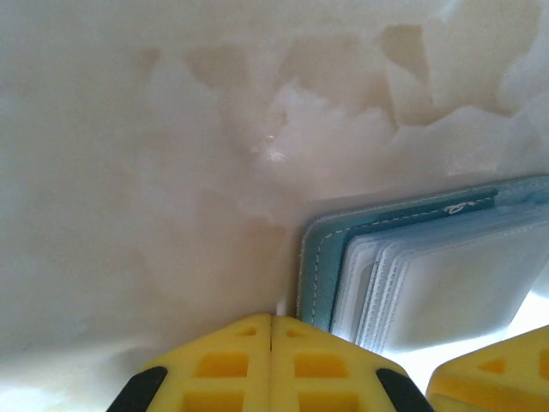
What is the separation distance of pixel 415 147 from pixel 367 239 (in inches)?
0.96

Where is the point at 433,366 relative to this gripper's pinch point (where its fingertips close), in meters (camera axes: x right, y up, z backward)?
(0.053, -0.017, -0.015)

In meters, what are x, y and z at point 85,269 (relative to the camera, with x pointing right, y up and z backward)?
(-0.037, -0.012, -0.067)

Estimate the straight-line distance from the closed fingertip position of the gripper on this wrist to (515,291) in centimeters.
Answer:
7.6

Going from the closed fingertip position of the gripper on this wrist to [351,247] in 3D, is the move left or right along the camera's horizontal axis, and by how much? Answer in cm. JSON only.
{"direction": "right", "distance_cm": 1.8}

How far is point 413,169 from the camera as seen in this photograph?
8.2cm

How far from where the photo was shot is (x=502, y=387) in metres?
0.075

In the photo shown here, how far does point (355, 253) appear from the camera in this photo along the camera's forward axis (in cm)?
7.9

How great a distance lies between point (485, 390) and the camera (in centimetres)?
7.8

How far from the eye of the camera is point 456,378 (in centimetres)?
8.2

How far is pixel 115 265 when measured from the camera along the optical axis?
0.068 metres

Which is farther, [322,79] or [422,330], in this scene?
[422,330]

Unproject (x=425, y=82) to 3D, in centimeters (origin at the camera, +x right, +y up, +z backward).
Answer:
(3.3, 2.7, -7.1)

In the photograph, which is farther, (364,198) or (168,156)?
(364,198)

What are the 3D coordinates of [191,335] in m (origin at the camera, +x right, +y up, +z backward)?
(-0.020, -0.032, -0.086)

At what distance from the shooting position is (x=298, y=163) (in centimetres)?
7.1

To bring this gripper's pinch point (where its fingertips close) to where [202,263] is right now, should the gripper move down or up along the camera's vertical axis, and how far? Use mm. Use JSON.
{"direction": "up", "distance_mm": 22}

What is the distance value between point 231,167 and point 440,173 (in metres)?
0.055

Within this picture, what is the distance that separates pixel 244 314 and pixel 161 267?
0.027 m

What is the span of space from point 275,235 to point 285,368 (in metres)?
0.028

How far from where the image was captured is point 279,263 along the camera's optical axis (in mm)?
83

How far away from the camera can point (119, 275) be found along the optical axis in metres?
0.070

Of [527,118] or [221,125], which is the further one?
[527,118]

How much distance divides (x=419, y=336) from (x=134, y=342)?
7.8 centimetres
